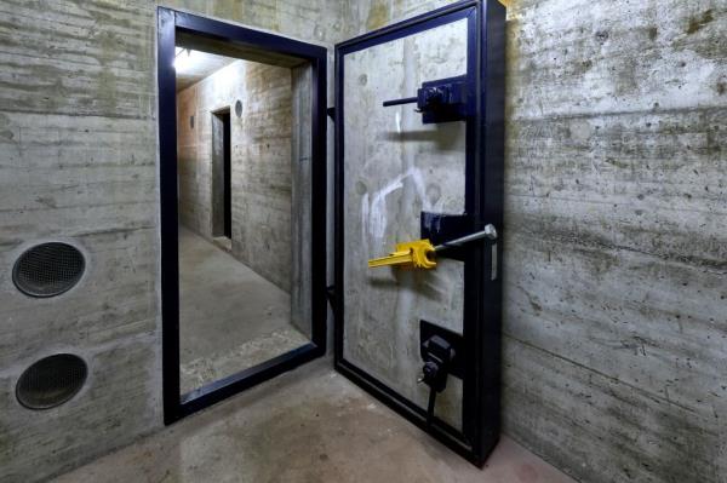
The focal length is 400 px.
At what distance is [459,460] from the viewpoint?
169cm

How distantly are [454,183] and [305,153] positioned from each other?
1.21 meters

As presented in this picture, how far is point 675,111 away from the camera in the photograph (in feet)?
4.06

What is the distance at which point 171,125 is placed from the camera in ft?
5.74

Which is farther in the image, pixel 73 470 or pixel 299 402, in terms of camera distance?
pixel 299 402

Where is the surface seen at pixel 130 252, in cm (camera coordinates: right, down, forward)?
(-100, 5, 170)

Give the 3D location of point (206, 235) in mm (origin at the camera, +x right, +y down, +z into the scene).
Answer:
(-2432, -94, 6164)

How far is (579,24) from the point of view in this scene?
56.5 inches

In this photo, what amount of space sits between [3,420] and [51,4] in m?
1.54

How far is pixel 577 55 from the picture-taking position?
1.45m

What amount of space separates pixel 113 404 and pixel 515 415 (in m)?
1.76

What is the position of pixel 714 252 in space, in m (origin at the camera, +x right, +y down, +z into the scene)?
(1.06, 0.03, 1.20)

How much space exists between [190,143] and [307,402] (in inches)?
227

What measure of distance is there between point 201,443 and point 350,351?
0.85 metres

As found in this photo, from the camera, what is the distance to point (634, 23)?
4.27 ft

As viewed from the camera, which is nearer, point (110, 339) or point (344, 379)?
point (110, 339)

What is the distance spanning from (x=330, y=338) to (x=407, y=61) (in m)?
1.66

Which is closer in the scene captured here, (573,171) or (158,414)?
(573,171)

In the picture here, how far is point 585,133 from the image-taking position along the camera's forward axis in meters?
1.45

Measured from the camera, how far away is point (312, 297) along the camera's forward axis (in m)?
2.50

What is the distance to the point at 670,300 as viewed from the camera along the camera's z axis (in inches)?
50.9

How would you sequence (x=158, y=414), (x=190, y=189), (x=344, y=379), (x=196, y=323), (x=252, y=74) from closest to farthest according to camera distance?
(x=158, y=414) < (x=344, y=379) < (x=196, y=323) < (x=252, y=74) < (x=190, y=189)

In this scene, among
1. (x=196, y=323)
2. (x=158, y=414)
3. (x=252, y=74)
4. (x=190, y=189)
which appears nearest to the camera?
(x=158, y=414)
